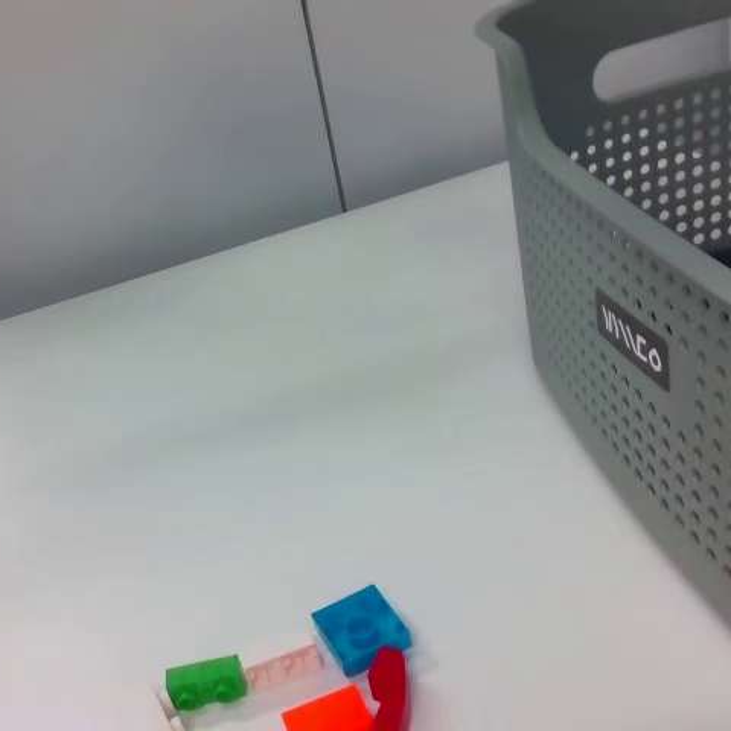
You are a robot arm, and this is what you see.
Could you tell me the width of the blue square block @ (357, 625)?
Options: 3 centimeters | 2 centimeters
3 centimeters
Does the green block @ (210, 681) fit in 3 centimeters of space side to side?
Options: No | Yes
Yes
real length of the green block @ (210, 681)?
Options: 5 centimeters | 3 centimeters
3 centimeters
